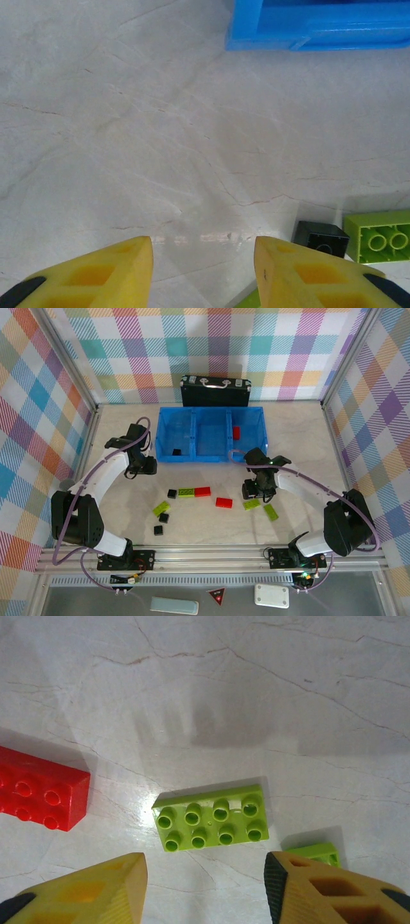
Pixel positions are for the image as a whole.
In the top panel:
The distance from the camera to the blue tray seen at (320,29) is 13 cm.
The z-distance from the camera to the lime-green brick seen at (383,236) is 19 cm.
Of the small black brick seen at (320,236) and the spot at (292,46), the one farther from the camera is the small black brick seen at (320,236).
Depth comparison of the spot at (125,286) and the spot at (378,268): the farther is the spot at (378,268).
The spot at (121,111) sits 19 cm from the camera.
From the viewpoint of this photo, the spot at (355,173) is 20 cm away.
